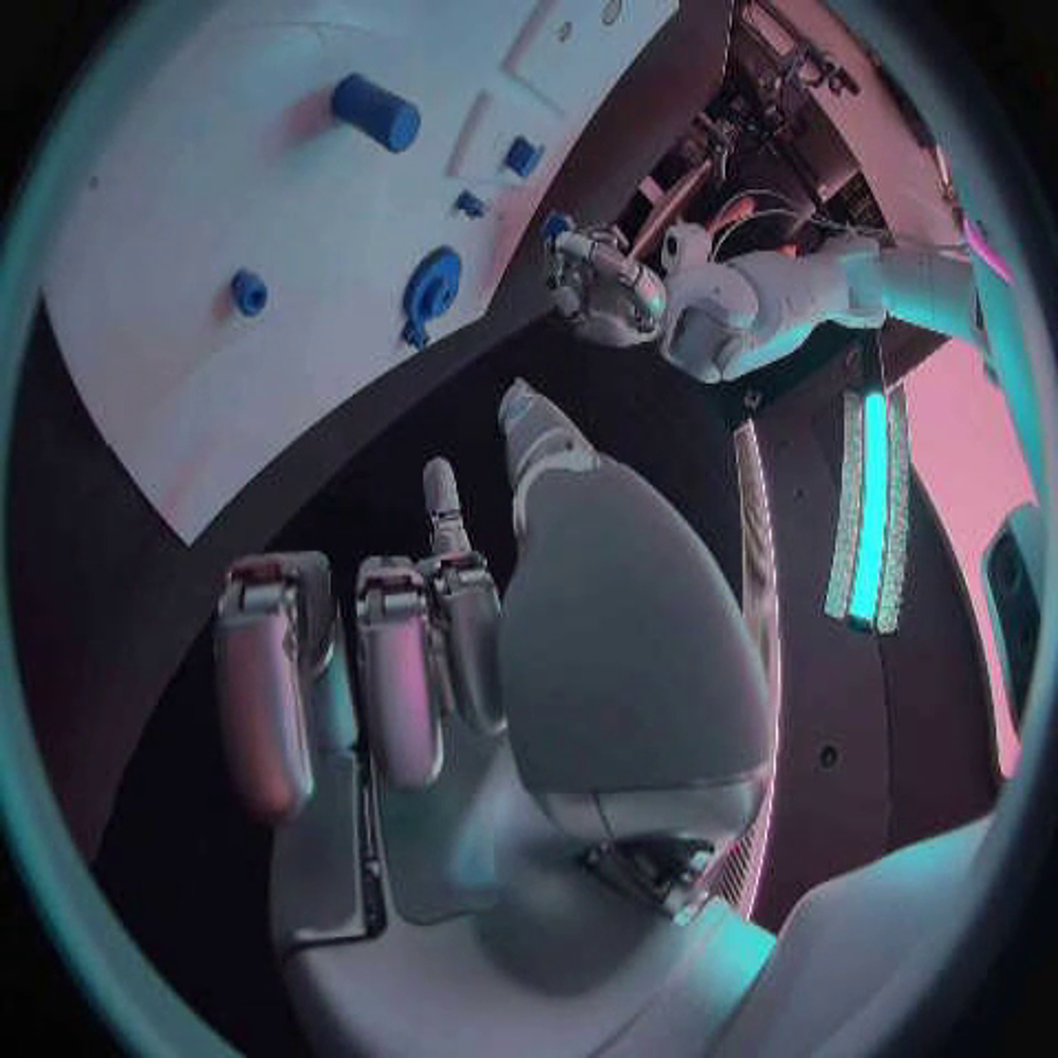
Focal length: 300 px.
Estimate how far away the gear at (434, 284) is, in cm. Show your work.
True span ≈ 7.4 cm
Endpoints: (405, 336), (453, 252)
Apparent span = √((453 - 405)² + (336 - 252)²) = 97 px
Depth = focal length × true span / apparent span = 300 × 7.4 / 97 = 22.9 cm
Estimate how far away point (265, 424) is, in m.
0.152
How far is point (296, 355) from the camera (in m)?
0.144
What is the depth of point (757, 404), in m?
2.032
